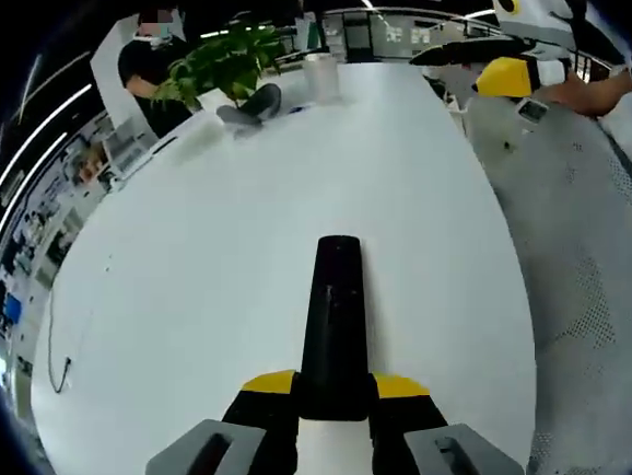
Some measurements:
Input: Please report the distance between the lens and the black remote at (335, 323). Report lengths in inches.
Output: approximately 4.8 inches
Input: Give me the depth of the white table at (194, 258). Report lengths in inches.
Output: approximately 9.8 inches
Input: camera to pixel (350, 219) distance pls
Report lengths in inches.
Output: approximately 9.3 inches
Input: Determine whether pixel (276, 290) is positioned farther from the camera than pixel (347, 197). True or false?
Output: false
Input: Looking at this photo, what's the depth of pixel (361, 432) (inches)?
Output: approximately 4.3 inches
